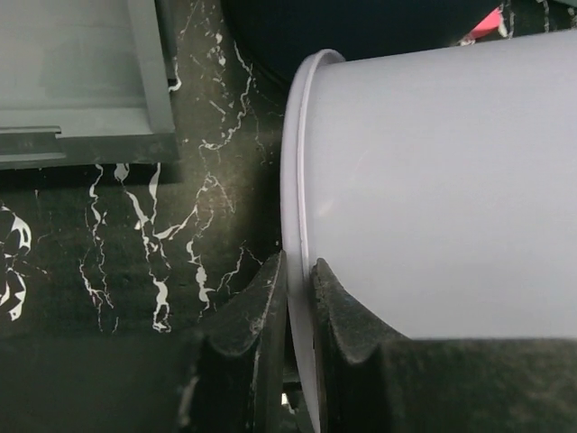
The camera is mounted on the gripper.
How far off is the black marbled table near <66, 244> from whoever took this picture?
The black marbled table near <66, 244> is at a depth of 314 mm.
